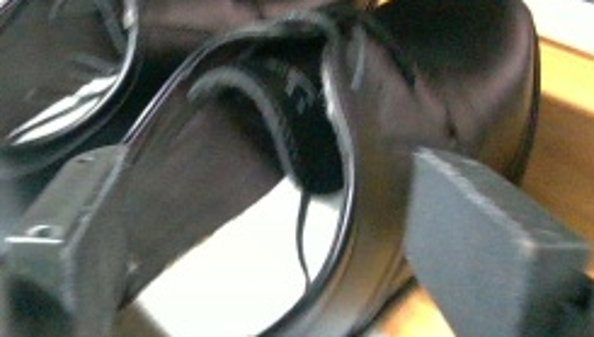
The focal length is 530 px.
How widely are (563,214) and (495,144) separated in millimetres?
59

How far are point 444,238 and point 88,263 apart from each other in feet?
0.182

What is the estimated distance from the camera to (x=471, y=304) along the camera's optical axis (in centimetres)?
8.4

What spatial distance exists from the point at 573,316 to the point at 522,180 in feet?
0.658

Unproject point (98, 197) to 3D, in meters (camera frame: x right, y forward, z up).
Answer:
(-0.029, 0.073, -0.004)

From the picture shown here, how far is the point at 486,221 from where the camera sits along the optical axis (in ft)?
0.259

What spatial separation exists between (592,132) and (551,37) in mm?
74

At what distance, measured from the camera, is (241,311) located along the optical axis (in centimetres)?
21.8

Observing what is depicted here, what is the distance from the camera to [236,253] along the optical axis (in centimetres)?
23.4

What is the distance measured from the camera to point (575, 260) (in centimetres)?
7.2

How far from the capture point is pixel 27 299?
63mm

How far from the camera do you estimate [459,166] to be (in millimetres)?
92

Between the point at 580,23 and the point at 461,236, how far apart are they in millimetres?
307

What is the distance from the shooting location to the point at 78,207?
0.229ft

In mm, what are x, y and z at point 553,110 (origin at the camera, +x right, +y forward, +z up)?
(129, 290, 30)

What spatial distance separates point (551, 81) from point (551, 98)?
0.014 meters

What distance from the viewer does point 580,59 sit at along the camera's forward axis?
12.46 inches

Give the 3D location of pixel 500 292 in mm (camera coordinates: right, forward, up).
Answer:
(27, 77, -17)
